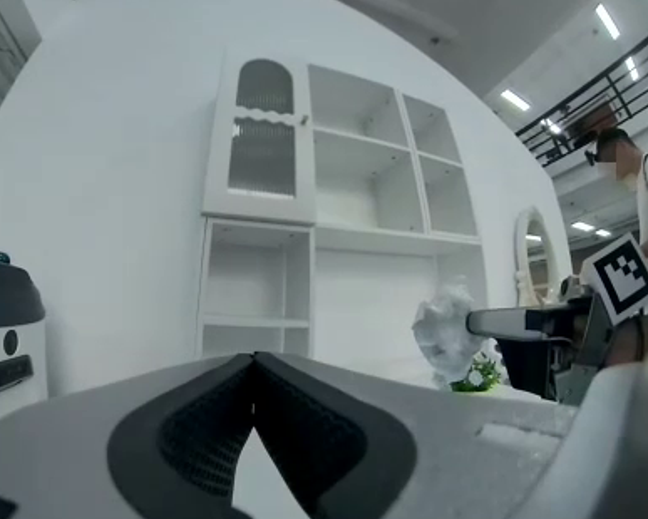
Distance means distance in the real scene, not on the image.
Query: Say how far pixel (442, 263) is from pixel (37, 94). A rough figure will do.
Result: ~82 in.
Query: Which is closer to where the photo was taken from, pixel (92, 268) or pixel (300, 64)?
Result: Pixel (92, 268).
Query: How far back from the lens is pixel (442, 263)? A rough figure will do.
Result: ~45 in.
